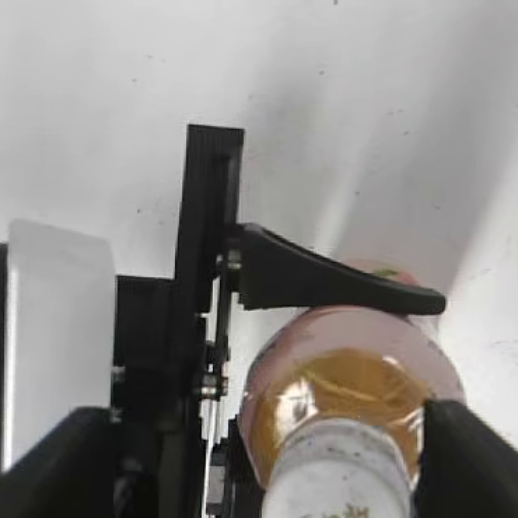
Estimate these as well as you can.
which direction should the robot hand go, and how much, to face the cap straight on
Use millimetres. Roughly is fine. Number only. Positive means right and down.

[14, 17]

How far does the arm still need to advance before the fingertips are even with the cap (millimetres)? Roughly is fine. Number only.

8

